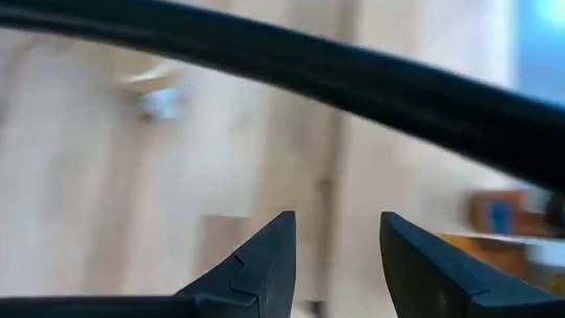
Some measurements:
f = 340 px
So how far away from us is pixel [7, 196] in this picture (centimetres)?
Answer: 28.0 cm.
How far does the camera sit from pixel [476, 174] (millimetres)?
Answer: 327 mm.
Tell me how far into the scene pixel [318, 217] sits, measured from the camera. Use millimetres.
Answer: 333 mm.
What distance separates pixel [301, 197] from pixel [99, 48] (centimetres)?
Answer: 22.6 cm.
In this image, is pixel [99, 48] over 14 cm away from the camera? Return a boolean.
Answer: True
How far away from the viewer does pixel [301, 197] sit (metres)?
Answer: 0.332 m.
